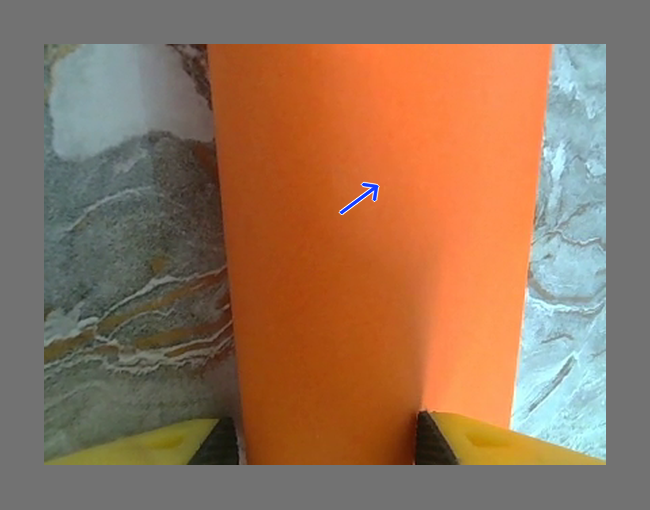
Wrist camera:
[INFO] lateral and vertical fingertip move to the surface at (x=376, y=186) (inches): right 0, then up 2
